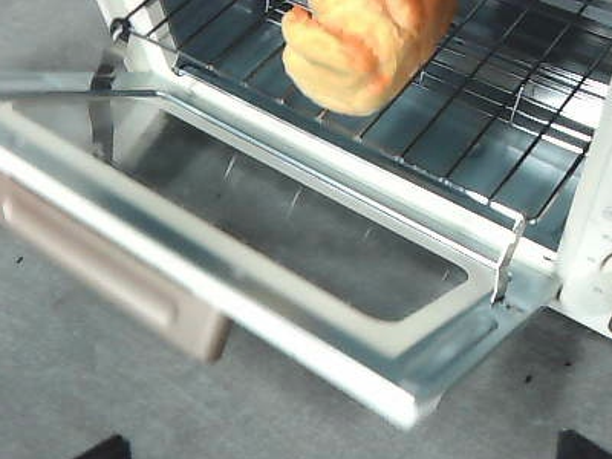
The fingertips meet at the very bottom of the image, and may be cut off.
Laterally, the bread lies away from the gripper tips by 1 cm right.
